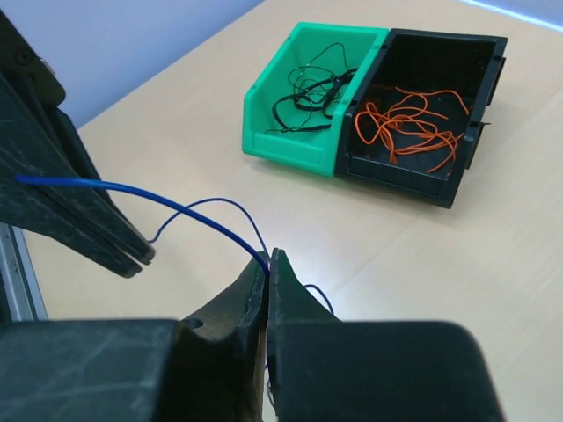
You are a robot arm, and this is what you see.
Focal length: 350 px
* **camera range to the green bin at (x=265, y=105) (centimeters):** 41.1
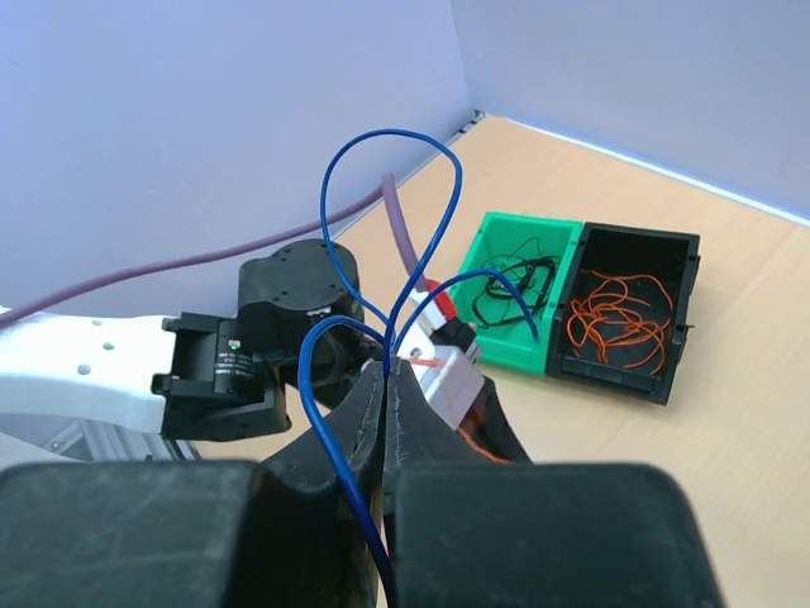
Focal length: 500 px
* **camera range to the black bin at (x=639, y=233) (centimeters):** 54.5
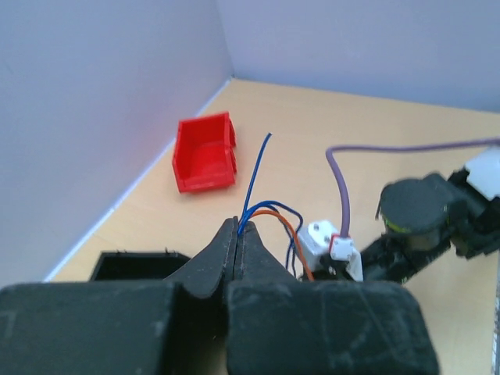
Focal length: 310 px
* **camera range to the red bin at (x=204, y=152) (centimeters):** 74.0
